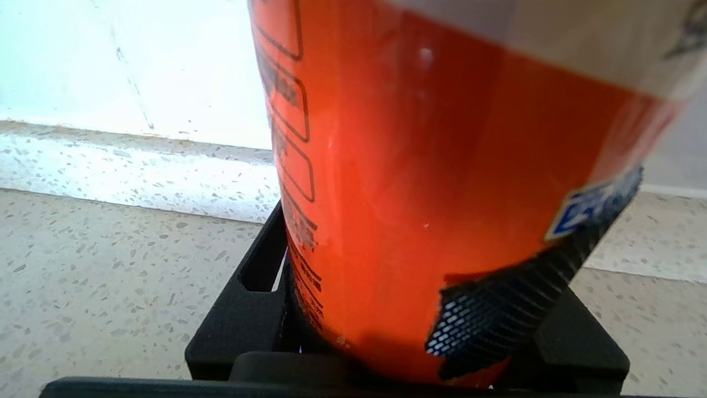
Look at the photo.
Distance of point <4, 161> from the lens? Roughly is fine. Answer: 21 cm
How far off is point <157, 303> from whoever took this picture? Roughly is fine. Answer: 17 cm
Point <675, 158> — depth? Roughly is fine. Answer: 15 cm
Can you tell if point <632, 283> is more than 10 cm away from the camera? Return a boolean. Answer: True
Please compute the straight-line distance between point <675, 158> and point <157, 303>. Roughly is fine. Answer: 23 cm
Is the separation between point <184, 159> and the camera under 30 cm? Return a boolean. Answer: True
